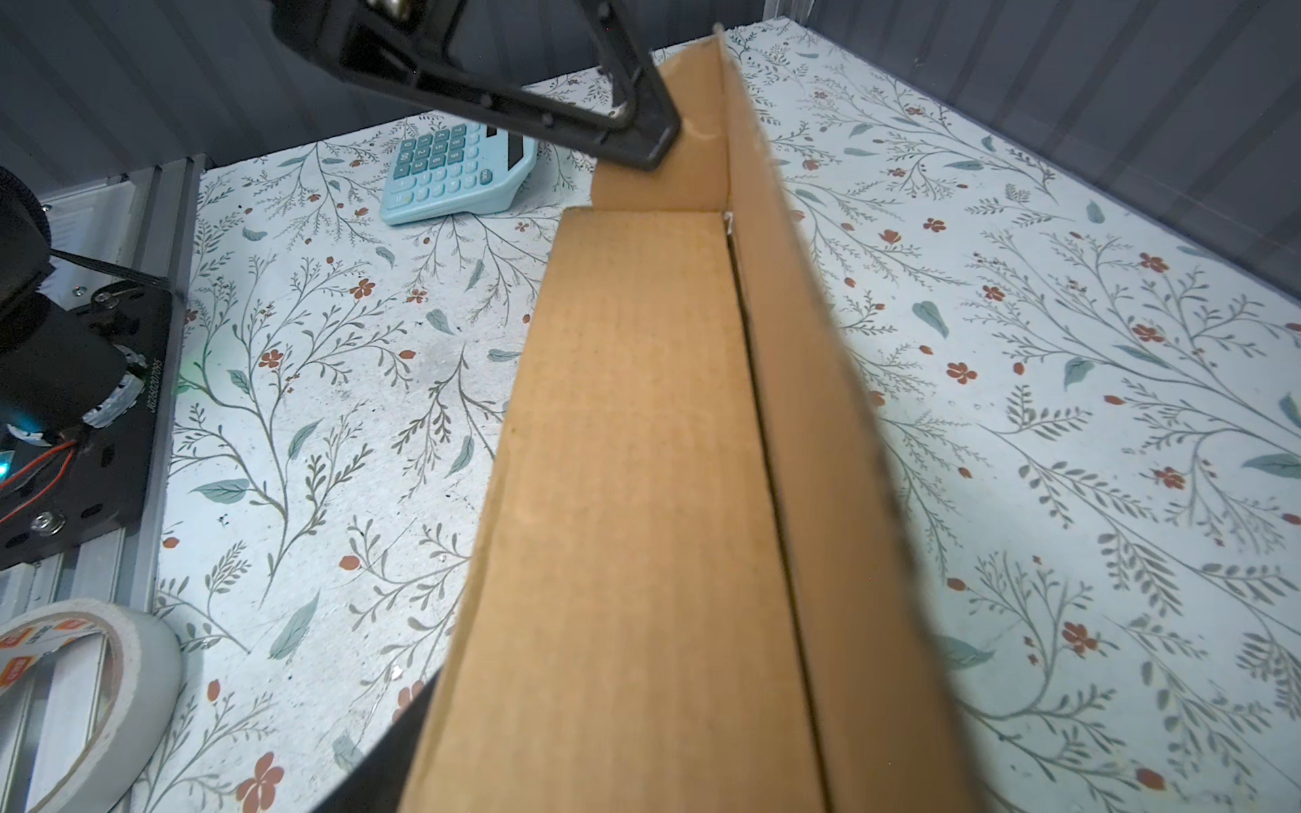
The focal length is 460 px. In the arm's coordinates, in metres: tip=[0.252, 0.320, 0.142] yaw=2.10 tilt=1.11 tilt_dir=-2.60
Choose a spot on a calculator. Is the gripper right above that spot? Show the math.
Calculator: at (463, 167)
Where the gripper would land: (636, 717)
Gap right in the image ≈ -0.155 m
Gap up in the image ≈ 0.375 m
Image right, in the arm's axes = (cos(yaw), sin(yaw)) = (cos(2.10), sin(2.10)) = (-0.505, 0.863)
Image up, in the arm's axes = (-sin(yaw), cos(yaw)) = (-0.863, -0.505)
Move = gap right × image right + gap up × image up = -0.155 × (-0.505, 0.863) + 0.375 × (-0.863, -0.505) = (-0.245, -0.323) m
Target = tip + move = (0.252, 0.320) + (-0.245, -0.323) = (0.007, -0.003) m
Distance to move = √((-0.245)² + (-0.323)²) = 0.405 m
Lined up (within 0.02 m)? 0.405 ≥ 0.02, so no
